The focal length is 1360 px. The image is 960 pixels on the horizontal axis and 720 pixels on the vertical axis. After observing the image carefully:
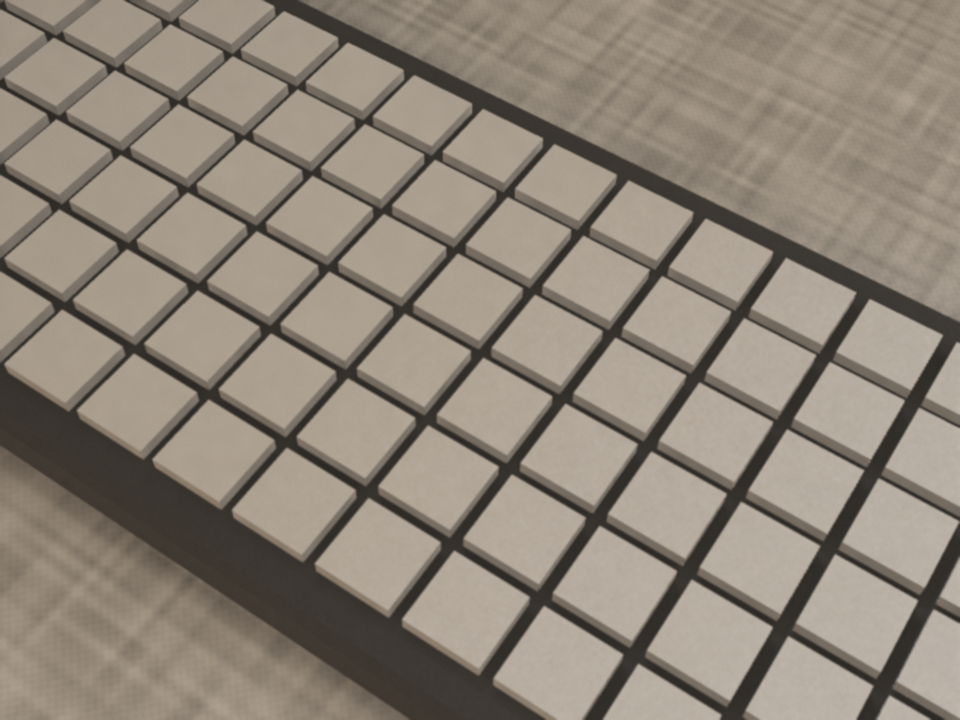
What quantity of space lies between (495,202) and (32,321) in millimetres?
99

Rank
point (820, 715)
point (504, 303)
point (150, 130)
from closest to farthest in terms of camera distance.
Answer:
1. point (820, 715)
2. point (504, 303)
3. point (150, 130)

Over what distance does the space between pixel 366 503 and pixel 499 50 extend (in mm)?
143

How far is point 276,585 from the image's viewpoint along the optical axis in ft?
0.791

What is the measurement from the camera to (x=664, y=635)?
0.768 feet

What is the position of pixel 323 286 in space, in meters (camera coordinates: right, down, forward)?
(-0.032, -0.015, 0.276)

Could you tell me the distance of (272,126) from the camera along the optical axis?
0.301 metres

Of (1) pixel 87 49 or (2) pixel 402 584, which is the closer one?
(2) pixel 402 584

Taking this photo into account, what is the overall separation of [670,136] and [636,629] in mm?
137

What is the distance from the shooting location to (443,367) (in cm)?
26.5

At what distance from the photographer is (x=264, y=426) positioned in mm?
260

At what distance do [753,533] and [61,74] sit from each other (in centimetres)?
18.6

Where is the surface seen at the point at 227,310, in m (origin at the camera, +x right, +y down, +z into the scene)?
(-0.051, -0.010, 0.272)

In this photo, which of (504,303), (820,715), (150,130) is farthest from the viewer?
(150,130)

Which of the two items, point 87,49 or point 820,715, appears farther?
point 87,49

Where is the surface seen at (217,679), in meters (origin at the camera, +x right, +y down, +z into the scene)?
(-0.048, 0.058, 0.246)

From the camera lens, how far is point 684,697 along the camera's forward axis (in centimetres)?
22.8

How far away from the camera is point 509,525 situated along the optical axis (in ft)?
0.806

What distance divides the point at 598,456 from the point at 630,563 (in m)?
0.023

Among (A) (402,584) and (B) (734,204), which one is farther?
(B) (734,204)

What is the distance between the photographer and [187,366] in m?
0.264

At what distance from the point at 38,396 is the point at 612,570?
0.379 feet

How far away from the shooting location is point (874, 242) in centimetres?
30.8
